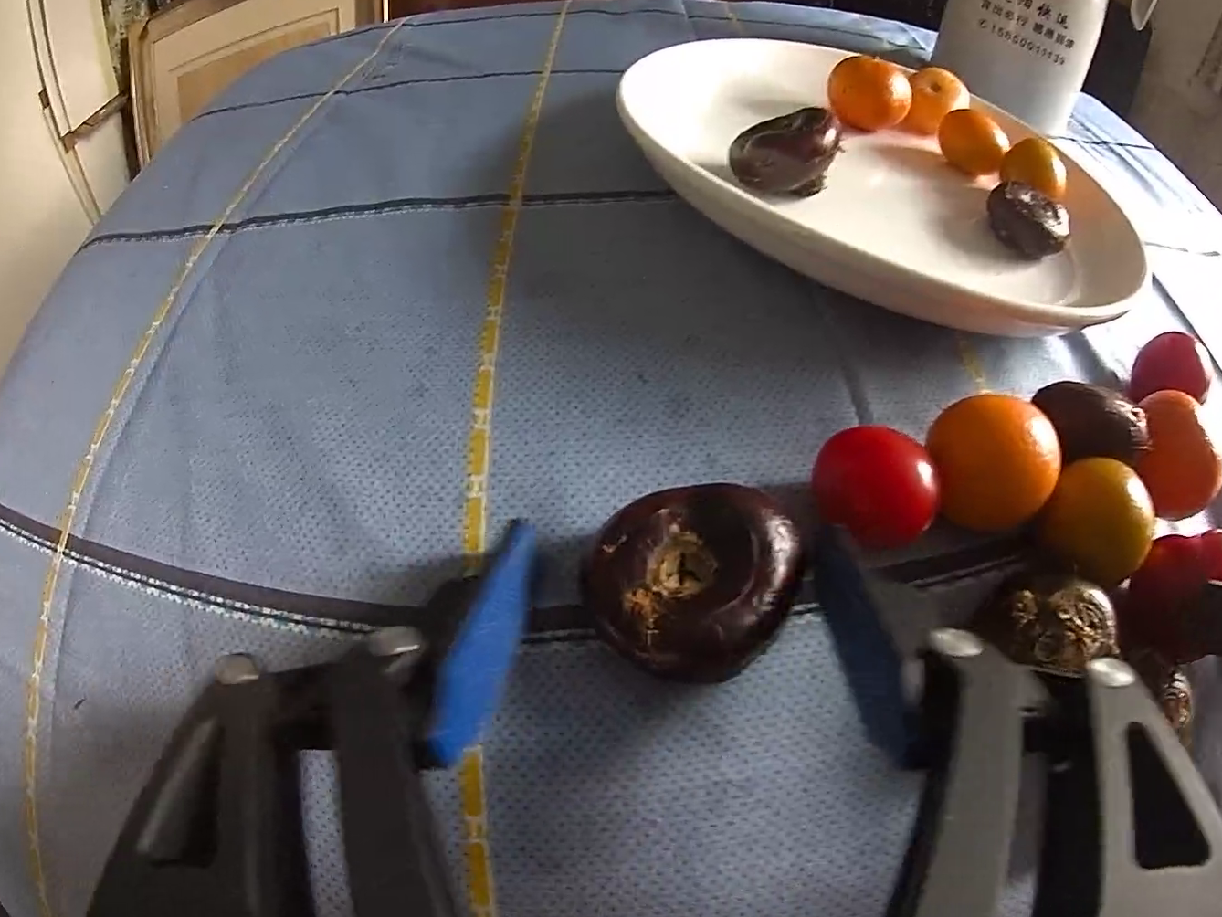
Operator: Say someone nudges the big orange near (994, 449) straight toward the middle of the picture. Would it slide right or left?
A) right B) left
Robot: B
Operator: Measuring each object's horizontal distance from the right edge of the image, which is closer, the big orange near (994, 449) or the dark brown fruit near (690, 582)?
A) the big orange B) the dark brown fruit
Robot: A
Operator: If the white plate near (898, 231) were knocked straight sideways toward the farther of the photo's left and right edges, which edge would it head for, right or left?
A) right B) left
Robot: B
